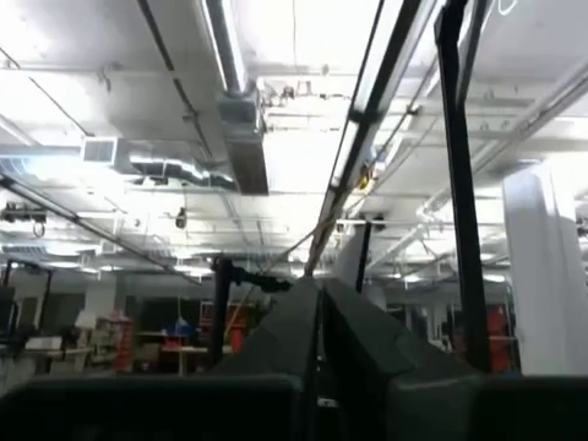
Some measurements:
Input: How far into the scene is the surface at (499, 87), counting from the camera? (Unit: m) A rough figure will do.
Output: 2.71 m
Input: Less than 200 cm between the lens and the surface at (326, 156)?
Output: nope
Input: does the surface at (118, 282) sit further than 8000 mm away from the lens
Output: nope
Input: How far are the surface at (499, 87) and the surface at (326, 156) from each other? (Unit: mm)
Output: 1390 mm
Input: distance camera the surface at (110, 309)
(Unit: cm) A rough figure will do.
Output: 460 cm
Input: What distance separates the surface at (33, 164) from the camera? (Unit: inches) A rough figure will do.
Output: 140 in
